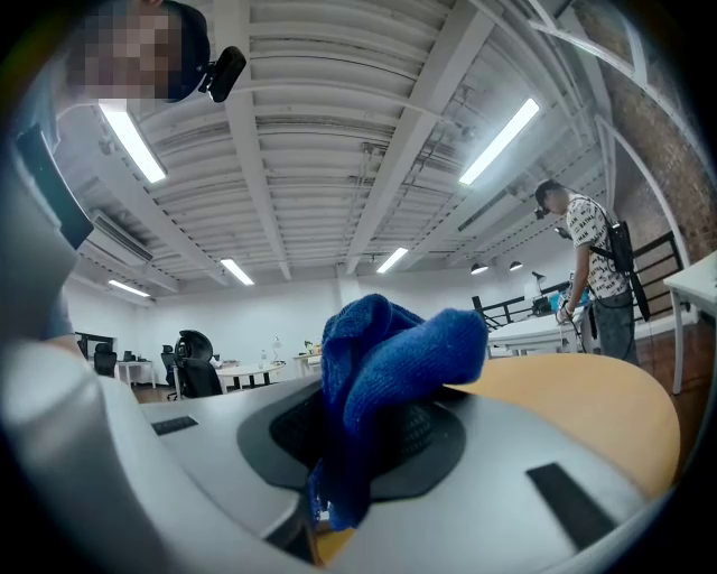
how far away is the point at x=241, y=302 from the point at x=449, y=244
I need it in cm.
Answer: Straight line: 514.8cm.
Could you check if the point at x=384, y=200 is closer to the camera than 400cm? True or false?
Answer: true
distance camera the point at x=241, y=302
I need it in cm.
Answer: It's roughly 335.5cm from the lens.
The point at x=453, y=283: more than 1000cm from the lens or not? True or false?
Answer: false
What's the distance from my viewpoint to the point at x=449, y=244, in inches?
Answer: 153.8in or so.
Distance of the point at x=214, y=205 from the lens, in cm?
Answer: About 178.7cm.
